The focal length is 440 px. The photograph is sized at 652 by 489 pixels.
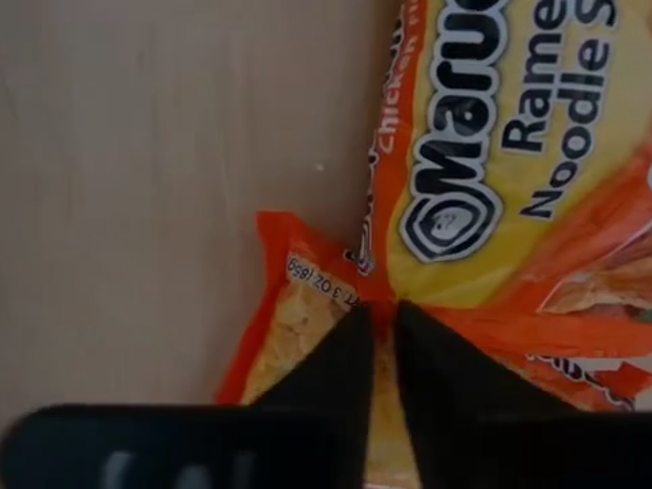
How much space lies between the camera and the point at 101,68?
0.12 m

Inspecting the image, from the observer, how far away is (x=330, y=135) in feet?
0.43

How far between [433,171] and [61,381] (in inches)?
4.66

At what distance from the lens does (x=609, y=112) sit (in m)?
0.09

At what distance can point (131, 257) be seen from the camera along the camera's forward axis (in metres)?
0.13

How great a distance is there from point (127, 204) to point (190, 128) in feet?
0.09

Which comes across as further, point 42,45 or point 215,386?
point 215,386

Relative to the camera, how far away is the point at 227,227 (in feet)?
0.43

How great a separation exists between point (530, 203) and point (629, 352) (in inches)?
2.21

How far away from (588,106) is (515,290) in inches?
1.66

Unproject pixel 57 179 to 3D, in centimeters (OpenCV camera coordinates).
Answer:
(-7.0, -1.7, 11.8)

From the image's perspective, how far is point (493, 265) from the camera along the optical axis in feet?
0.32

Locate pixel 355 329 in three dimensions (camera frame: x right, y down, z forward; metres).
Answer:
(0.006, 0.017, 0.086)

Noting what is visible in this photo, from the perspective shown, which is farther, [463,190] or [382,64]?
[382,64]

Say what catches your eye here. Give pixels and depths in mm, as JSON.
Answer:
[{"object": "orange packet", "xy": [299, 333], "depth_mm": 110}]

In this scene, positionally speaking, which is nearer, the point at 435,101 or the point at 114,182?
the point at 435,101

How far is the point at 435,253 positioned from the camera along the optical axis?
0.10 m

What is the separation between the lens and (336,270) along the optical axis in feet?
0.36
